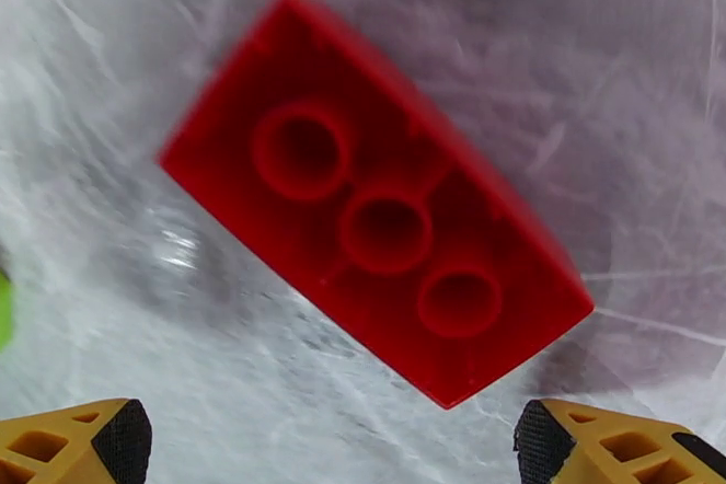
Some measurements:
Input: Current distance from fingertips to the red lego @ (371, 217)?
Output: Around 52 millimetres, I'd say.
